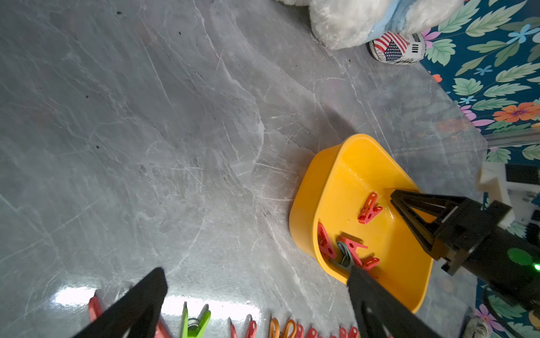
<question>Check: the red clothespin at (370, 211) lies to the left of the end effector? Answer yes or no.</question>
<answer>No.</answer>
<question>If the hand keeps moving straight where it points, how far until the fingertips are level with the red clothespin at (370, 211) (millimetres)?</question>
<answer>181</answer>
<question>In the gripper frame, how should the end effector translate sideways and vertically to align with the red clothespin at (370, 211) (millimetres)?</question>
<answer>right: 176 / down: 106</answer>
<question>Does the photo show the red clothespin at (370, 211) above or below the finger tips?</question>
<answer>Above.</answer>
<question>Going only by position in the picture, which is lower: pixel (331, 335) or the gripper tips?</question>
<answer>Pixel (331, 335).</answer>
